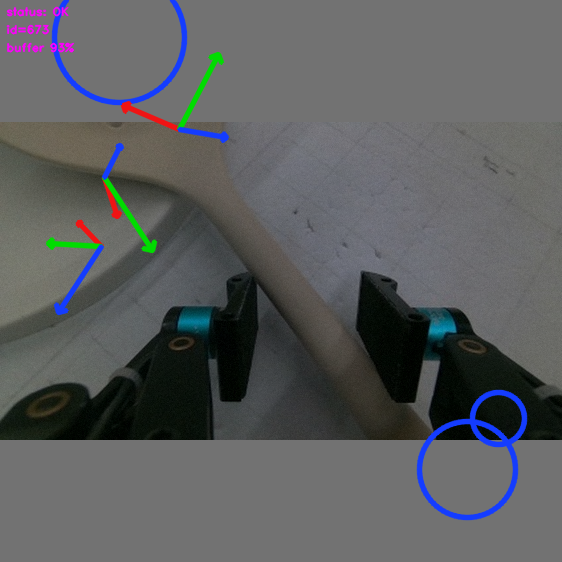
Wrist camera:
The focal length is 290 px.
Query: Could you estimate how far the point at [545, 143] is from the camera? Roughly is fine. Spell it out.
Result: Fourteen centimetres
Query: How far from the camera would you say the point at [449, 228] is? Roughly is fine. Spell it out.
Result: Twelve centimetres
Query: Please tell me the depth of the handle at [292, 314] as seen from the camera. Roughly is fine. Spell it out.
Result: Nine centimetres
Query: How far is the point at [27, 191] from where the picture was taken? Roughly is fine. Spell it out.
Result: Eleven centimetres
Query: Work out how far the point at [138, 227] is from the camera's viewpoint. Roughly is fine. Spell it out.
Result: Eleven centimetres
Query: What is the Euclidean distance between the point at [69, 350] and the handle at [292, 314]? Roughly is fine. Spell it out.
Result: Eight centimetres
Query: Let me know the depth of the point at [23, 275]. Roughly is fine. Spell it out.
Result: Ten centimetres
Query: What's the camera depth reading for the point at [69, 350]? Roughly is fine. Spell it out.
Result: Ten centimetres
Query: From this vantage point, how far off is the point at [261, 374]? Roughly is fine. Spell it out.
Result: Ten centimetres
